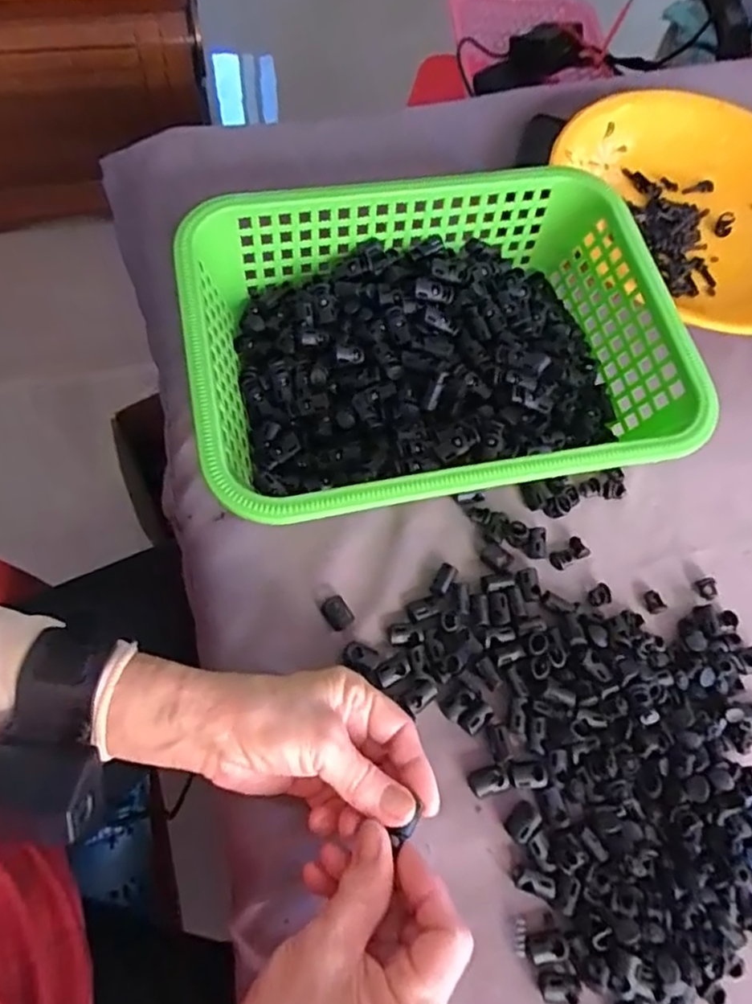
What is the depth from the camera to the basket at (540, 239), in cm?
41.6
